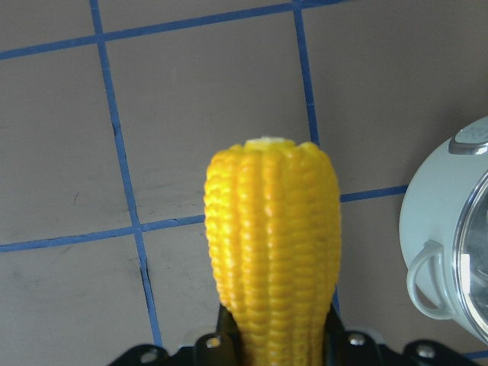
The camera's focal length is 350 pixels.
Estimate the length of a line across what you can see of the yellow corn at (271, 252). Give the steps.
True size ≈ 4.8 cm
Opposite edges: (209, 252), (340, 252)
Size in the image = 340 - 209 = 131 px
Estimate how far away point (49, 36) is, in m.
0.426
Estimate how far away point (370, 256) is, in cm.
45.2
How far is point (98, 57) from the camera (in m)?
0.428
